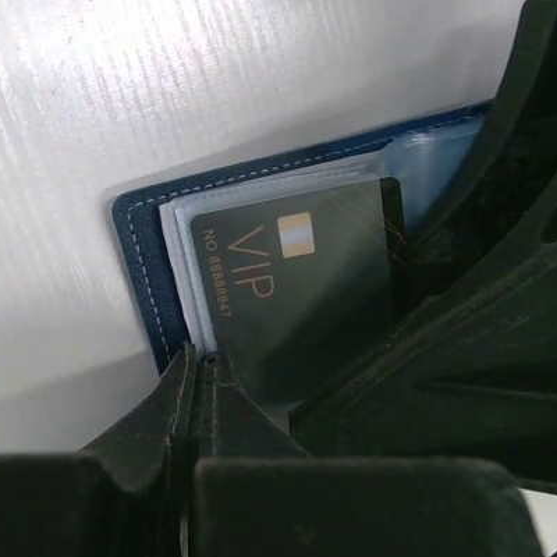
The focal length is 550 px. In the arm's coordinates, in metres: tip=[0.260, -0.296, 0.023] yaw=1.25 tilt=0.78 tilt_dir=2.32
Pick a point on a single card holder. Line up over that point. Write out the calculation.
Single card holder: pixel (134, 252)
Spot straight below the gripper: (197, 355)
Gap right in the image ≈ -0.018 m
Gap up in the image ≈ 0.031 m
Image right, in the arm's axes = (cos(yaw), sin(yaw)) = (cos(1.25), sin(1.25)) = (0.315, 0.949)
Image up, in the arm's axes = (-sin(yaw), cos(yaw)) = (-0.949, 0.315)
Move = gap right × image right + gap up × image up = -0.018 × (0.315, 0.949) + 0.031 × (-0.949, 0.315) = (-0.035, -0.007) m
Target = tip + move = (0.260, -0.296) + (-0.035, -0.007) = (0.225, -0.303) m
Length of the move = √((-0.035)² + (-0.007)²) = 0.036 m
Lined up before moving (within 0.02 m)? 0.036 ≥ 0.02, so no
